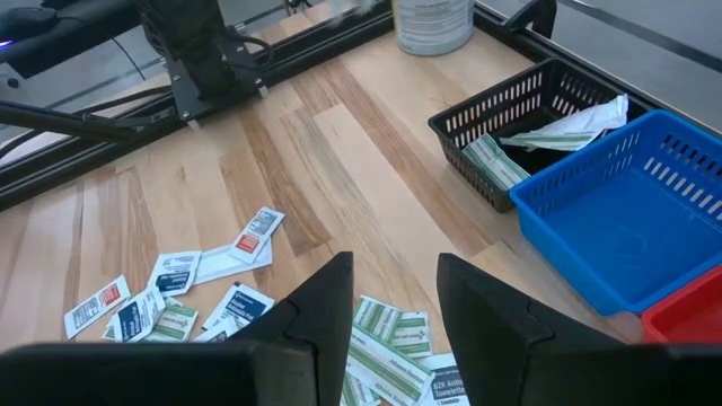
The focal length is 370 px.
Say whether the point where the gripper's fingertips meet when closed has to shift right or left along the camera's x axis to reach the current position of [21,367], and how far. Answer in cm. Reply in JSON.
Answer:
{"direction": "left", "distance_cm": 4.3}

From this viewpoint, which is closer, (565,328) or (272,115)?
(565,328)

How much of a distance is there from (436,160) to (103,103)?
0.535 metres

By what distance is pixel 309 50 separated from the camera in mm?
535

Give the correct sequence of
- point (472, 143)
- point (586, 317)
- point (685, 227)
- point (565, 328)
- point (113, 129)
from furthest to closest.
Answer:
1. point (113, 129)
2. point (472, 143)
3. point (685, 227)
4. point (586, 317)
5. point (565, 328)

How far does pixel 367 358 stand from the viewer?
0.923 feet

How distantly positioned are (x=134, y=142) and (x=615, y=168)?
1.869 ft

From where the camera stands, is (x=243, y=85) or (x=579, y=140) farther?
(x=243, y=85)

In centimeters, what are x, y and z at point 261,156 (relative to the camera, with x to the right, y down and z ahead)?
(-12.3, -5.8, 44.8)

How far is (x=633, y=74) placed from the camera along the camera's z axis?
1.611 metres

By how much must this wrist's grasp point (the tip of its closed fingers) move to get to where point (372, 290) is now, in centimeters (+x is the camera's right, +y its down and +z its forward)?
(-0.1, 5.7, 20.6)

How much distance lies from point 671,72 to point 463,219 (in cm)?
185.3

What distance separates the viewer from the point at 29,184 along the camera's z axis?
1.571ft

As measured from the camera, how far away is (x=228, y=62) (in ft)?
1.659

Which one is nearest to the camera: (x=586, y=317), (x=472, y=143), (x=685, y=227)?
(x=586, y=317)

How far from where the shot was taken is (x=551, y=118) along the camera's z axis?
387 millimetres

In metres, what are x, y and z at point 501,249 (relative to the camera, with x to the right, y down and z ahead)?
(0.120, 0.040, 0.314)

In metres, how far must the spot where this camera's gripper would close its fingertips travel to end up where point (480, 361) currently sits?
0.039

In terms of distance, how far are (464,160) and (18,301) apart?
1.590 feet

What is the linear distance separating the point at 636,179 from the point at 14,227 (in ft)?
2.314

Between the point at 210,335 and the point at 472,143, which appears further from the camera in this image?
the point at 472,143

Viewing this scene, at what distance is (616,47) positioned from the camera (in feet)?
5.707

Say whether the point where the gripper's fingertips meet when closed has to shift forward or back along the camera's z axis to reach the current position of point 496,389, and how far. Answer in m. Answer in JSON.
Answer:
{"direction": "back", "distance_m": 0.039}

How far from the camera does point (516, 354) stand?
0.205 feet

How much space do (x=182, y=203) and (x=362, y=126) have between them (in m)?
0.231

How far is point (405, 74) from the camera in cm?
48.4

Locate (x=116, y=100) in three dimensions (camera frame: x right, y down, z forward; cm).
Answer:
(-38.7, -16.2, 57.1)
